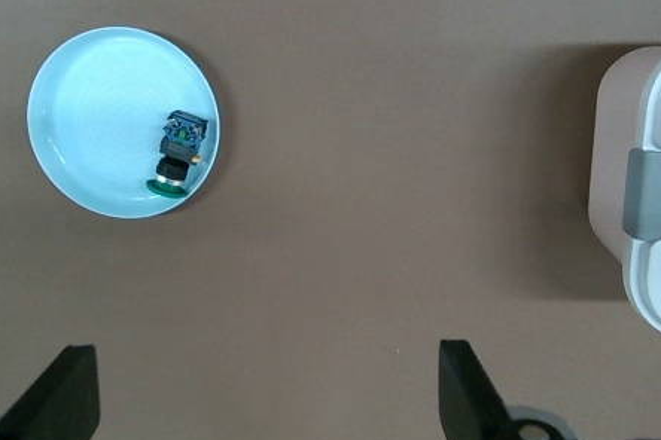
**Question:** Looking at this frame, how far are the fingertips from the light blue plate at pixel (103, 97)? Report lengths in centimetres. Number only.
**Answer:** 44.7

